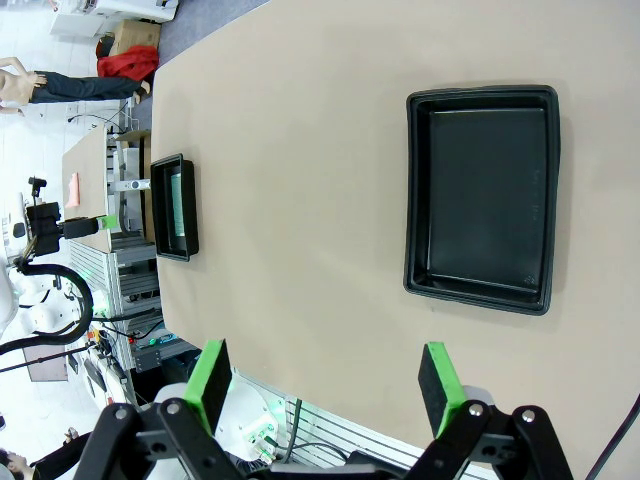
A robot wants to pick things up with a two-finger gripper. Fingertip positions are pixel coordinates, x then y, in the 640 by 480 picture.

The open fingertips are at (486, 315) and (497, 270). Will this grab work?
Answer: Yes

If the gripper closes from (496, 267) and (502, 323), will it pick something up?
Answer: Yes

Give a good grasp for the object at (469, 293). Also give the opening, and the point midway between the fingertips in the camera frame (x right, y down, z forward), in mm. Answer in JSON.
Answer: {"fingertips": [[532, 199], [569, 202]], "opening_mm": 34, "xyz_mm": [198, -42, 260]}

